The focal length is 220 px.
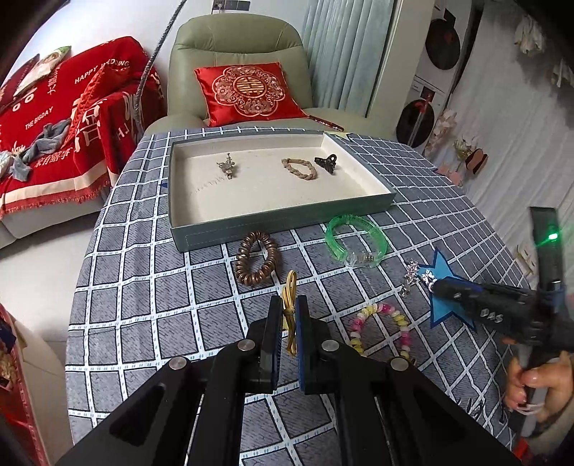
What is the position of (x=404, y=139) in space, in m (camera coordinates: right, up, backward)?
(0.910, 0.843, -1.446)

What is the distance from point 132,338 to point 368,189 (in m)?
0.366

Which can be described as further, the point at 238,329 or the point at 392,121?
the point at 392,121

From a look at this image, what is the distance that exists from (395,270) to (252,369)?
21.6 cm

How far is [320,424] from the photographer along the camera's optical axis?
0.123 meters

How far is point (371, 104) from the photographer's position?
96.2cm

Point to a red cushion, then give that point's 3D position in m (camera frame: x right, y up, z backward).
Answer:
(248,89), at (-0.169, 0.633, -0.728)

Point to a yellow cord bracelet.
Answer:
(290, 286)

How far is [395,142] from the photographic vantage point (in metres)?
0.571

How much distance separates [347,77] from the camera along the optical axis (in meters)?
0.890

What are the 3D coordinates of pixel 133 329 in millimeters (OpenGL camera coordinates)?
(-135, -73, -146)

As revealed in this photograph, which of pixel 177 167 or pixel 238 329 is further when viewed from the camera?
pixel 177 167

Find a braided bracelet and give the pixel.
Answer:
[299, 168]

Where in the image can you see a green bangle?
(331, 240)

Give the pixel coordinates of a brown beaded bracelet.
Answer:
[244,265]

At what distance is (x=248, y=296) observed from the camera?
0.188 meters

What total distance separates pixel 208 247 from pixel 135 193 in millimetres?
160

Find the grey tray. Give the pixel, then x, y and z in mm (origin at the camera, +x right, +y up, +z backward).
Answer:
[280, 222], at (-10, 24, -232)

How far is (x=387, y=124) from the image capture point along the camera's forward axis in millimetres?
1092

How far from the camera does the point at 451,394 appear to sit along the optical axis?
138mm

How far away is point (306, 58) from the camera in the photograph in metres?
0.938

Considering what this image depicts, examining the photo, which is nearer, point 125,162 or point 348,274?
point 348,274

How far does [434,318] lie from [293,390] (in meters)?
0.170
